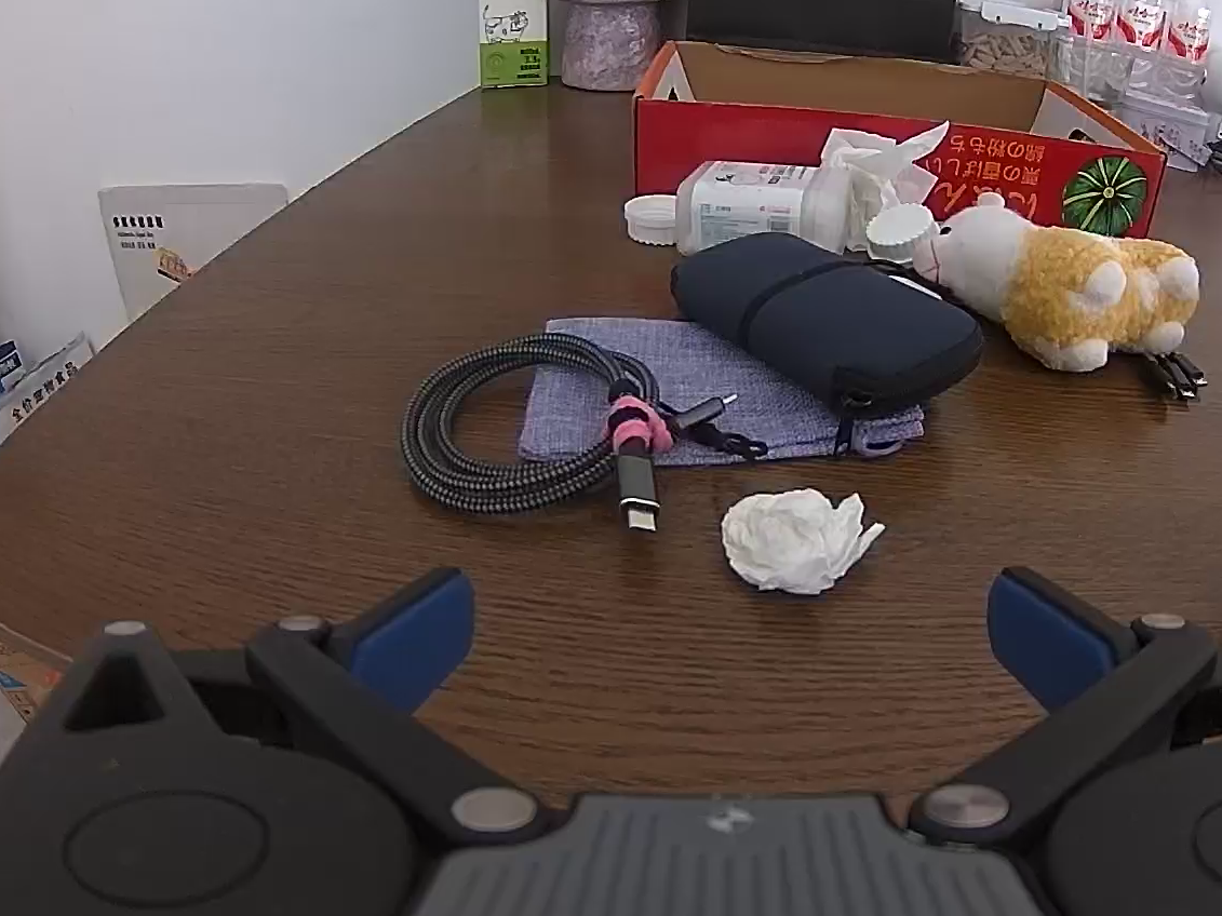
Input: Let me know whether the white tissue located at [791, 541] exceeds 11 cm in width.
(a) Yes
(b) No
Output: b
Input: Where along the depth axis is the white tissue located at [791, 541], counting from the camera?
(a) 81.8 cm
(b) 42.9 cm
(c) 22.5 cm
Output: c
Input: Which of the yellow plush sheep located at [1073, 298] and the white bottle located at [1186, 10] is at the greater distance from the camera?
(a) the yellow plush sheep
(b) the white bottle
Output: b
